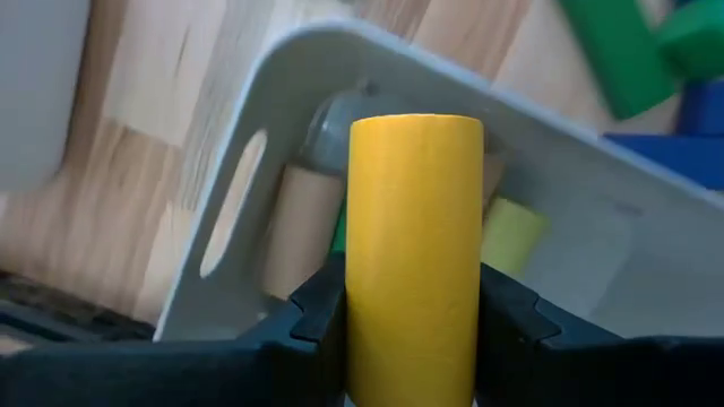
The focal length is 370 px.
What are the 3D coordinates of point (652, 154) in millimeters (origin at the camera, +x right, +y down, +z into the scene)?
(134, -25, 169)

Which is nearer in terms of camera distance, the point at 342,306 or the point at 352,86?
the point at 342,306

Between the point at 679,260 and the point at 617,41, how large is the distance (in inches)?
4.74

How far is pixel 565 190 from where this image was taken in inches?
7.36

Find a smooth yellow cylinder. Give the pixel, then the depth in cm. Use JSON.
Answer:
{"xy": [413, 249], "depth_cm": 7.3}

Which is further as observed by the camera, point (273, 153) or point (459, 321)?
point (273, 153)

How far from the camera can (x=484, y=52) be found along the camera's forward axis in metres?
0.174

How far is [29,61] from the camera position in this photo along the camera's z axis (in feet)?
0.487

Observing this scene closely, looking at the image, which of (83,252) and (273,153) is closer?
(273,153)

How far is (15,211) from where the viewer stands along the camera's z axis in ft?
0.639

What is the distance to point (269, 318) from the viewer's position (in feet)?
0.220

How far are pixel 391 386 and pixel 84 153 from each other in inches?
7.83

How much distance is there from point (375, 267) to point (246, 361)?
4.2 centimetres

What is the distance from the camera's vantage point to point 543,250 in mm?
193

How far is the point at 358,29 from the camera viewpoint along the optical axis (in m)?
0.095

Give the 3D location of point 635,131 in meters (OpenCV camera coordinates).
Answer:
(0.134, -0.038, 0.180)

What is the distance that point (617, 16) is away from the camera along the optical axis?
0.157 meters

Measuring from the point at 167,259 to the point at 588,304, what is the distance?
233 mm
